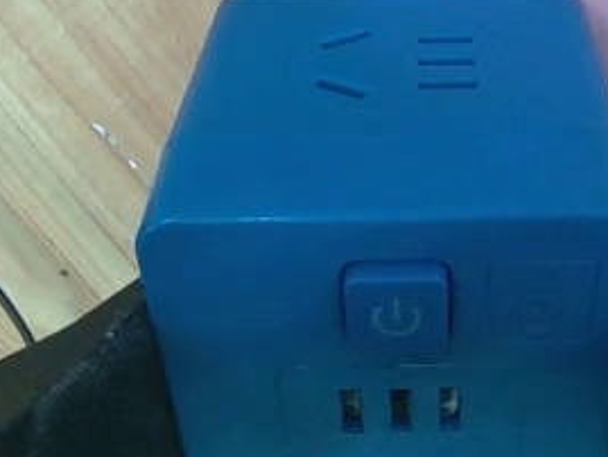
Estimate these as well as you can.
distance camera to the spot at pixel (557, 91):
123 mm
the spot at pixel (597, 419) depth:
119 mm
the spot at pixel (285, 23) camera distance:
145 mm
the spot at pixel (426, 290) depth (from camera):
109 mm
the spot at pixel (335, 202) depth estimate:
108 mm
